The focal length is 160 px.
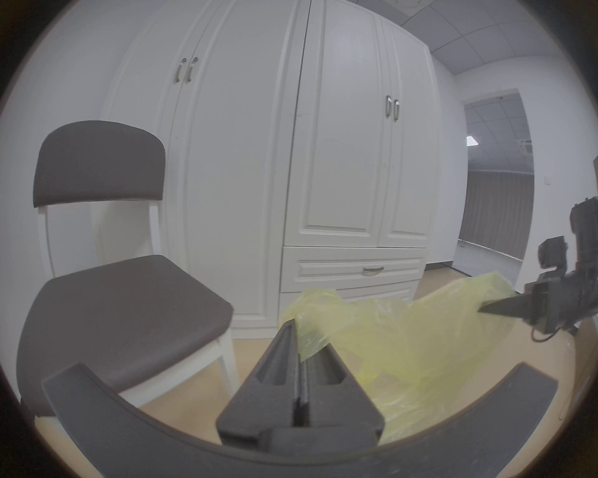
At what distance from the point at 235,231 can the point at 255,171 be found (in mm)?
200

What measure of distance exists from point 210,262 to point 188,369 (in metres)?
0.388

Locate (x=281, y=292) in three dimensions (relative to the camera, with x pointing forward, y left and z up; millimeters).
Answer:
(595, 67, -201)

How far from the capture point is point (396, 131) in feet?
1.747

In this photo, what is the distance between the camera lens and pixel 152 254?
0.379 meters

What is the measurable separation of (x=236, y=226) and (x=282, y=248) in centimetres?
16.9

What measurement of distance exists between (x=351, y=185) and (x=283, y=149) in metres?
0.265

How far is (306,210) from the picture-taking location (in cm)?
53.8

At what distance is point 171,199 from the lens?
0.425m

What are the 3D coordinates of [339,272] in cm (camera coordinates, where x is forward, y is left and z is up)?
(62.6, -16.1, -12.9)

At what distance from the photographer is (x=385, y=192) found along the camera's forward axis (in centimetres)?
59.1

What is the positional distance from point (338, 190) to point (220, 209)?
39.9 centimetres

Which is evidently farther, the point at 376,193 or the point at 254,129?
the point at 376,193

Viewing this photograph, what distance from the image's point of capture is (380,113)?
49.9 centimetres

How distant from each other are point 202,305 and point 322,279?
0.472 meters

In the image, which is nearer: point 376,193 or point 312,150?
point 312,150

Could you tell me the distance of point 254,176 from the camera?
0.472 metres

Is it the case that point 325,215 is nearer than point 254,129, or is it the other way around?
point 254,129

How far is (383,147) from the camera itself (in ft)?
1.770

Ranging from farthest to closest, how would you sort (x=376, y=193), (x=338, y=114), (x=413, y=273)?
1. (x=413, y=273)
2. (x=376, y=193)
3. (x=338, y=114)

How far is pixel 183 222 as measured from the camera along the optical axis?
1.487ft

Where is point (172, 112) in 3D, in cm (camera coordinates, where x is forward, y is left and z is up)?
(34.8, 41.0, 41.2)

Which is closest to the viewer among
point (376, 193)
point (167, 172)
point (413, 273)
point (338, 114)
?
point (167, 172)
